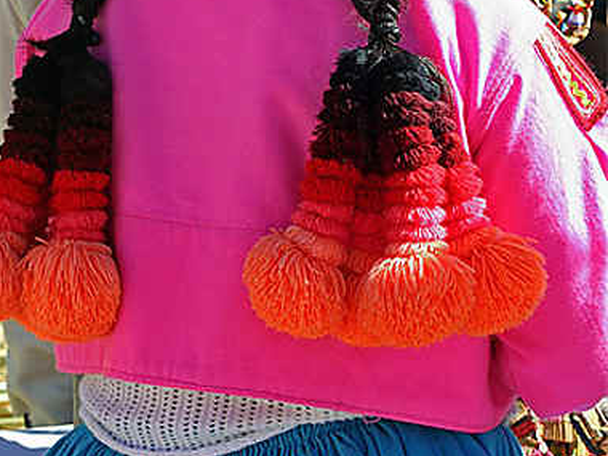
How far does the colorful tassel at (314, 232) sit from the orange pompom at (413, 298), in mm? Looks like 102 millimetres.
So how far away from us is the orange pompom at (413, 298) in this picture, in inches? 62.8 inches, roughly.
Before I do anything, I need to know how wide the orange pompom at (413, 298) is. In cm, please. Roughly 10.4 centimetres.
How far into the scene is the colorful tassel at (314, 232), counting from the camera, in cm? About 163.9 centimetres from the camera.
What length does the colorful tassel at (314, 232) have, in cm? Somewhere around 23.0 centimetres.
